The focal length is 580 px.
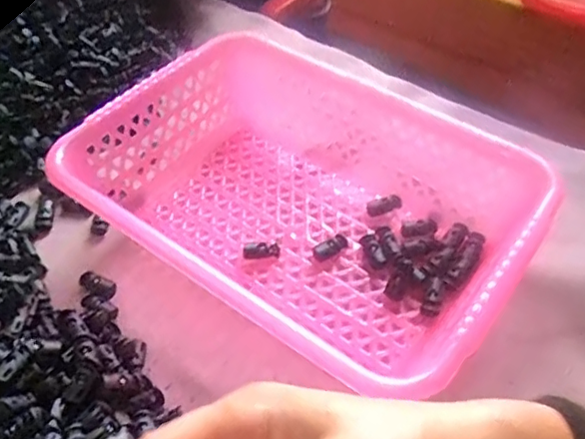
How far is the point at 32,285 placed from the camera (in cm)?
42.8

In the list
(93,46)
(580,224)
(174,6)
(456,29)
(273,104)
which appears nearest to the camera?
(580,224)

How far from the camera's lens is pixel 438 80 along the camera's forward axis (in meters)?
1.572

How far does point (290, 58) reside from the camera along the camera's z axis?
0.483m

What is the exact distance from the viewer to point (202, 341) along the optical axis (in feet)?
1.317

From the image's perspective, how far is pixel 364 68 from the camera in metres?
0.626

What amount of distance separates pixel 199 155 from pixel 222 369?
0.207 metres

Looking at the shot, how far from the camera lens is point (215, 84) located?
0.517 metres

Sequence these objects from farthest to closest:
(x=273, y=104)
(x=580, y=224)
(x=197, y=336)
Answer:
(x=273, y=104)
(x=580, y=224)
(x=197, y=336)

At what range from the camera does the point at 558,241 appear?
1.445ft

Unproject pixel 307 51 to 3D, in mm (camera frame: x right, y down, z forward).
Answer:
(17, -182, 631)

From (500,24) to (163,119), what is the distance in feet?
3.120

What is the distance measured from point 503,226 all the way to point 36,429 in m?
0.335

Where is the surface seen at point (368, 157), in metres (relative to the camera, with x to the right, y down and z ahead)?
(0.063, -0.052, 0.485)

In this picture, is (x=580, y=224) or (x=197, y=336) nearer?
(x=197, y=336)

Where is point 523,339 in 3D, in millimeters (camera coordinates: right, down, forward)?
(155, 81, 391)

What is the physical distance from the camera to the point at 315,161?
515mm

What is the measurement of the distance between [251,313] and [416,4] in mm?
1124

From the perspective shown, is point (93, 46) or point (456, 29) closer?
point (93, 46)

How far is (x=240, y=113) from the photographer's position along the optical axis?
53.3cm

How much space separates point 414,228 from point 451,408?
0.711 ft

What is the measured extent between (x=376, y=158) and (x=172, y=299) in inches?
7.82

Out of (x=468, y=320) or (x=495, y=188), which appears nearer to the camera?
(x=468, y=320)
